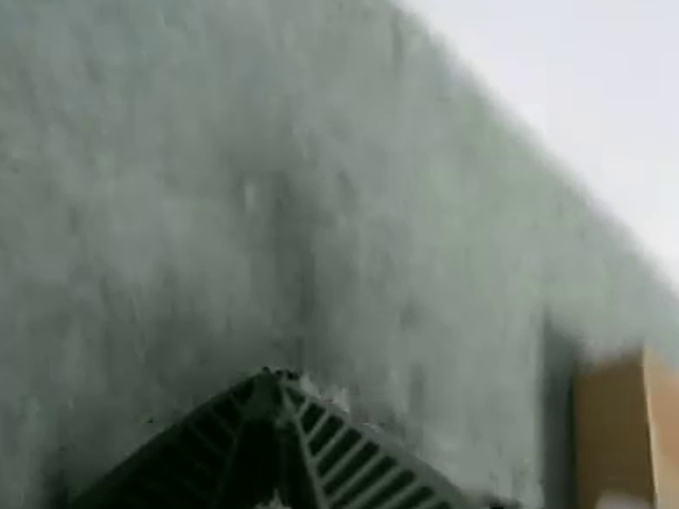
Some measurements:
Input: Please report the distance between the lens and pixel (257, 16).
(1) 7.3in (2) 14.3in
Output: (2)
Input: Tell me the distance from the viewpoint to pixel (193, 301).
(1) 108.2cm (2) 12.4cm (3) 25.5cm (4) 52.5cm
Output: (3)
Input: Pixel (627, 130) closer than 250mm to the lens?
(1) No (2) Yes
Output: (1)
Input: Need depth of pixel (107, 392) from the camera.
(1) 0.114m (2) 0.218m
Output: (2)
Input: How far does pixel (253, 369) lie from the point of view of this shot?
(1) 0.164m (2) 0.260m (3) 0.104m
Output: (2)
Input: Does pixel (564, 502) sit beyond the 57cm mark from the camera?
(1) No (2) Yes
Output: (1)
